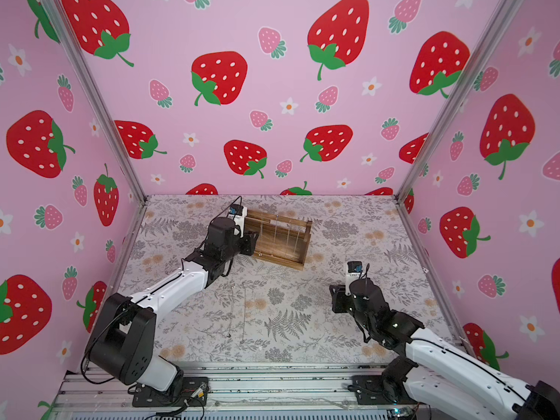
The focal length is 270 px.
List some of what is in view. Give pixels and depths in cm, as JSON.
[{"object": "aluminium base rail", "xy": [285, 395], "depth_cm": 75.3}]
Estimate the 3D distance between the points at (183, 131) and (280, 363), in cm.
86.9
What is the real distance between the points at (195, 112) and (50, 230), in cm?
57.6
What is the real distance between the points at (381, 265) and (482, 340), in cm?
35.3
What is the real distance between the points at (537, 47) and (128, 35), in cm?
107.4
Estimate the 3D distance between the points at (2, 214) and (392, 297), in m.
1.109
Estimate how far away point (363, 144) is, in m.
1.073
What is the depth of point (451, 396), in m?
0.553
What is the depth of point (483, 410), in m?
0.501
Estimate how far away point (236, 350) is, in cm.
83.1
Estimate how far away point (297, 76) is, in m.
0.889
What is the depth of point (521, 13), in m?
0.715
